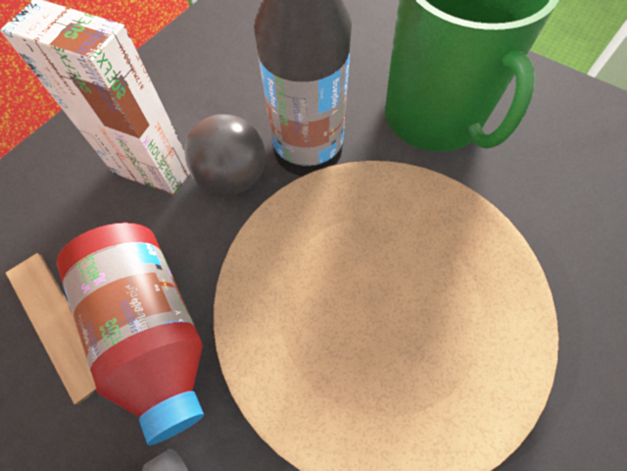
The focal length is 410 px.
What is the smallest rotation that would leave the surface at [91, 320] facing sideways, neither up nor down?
about 63°
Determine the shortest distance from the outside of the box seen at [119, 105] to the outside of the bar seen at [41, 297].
about 79 mm
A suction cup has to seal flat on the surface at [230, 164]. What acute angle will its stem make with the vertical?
about 52°
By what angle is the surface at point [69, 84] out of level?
about 90°
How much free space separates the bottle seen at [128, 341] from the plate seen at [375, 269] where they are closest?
about 8 mm
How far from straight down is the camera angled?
about 26°
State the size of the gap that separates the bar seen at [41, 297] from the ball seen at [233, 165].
about 117 mm
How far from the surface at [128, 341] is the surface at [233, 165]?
about 125 mm
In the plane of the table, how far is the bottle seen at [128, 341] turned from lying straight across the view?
about 60°
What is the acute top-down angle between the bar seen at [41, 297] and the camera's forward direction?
about 37°
